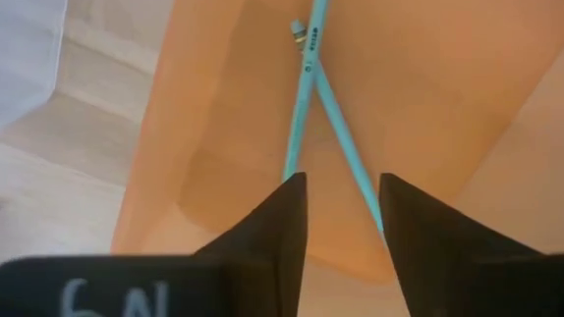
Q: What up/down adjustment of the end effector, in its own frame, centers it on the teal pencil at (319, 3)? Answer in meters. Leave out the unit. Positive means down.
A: -0.063
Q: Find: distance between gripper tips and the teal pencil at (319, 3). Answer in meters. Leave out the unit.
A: 0.099
